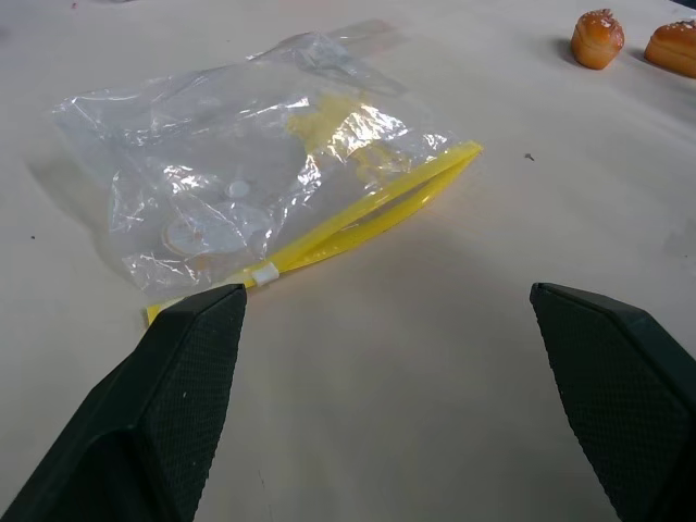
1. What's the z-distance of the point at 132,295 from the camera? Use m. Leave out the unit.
0.182
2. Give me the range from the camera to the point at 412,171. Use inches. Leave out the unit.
9.6
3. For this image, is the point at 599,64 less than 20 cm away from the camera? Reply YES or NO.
NO
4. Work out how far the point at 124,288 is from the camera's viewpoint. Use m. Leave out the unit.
0.184
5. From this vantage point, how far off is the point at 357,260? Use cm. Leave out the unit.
21.1
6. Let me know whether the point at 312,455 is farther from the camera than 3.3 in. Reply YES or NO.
YES
